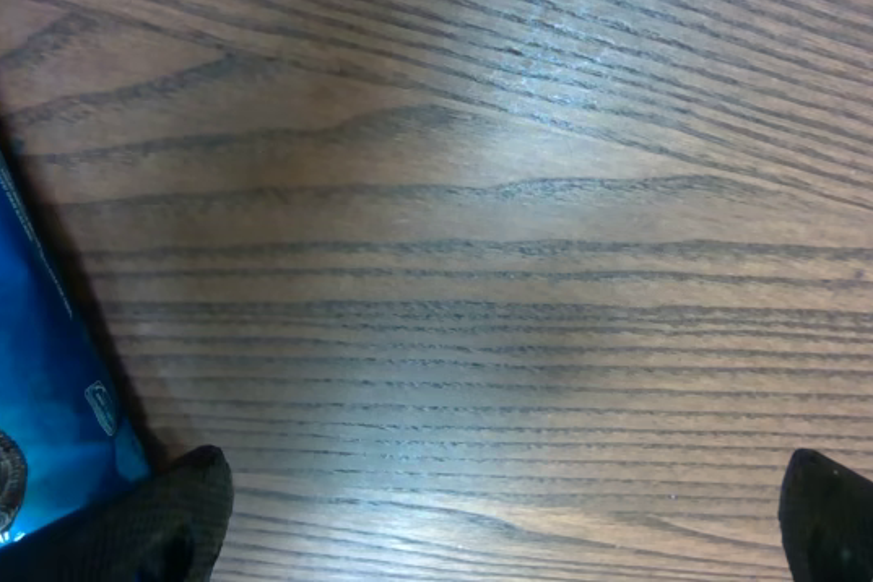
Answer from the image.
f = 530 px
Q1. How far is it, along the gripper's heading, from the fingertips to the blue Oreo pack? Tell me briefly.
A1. I'd say 0.023 meters.

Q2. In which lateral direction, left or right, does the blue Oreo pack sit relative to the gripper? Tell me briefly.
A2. left

